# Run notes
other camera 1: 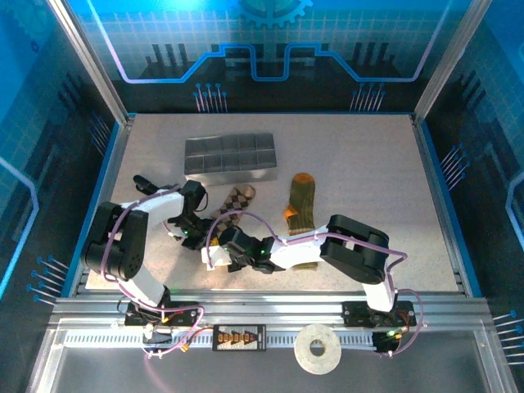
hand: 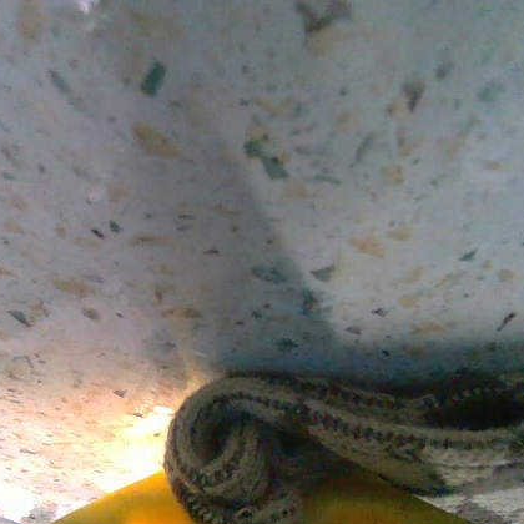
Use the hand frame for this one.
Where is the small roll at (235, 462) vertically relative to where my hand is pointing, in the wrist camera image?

Up: 23 millimetres

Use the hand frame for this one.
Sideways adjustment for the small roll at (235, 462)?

Left: 3 millimetres

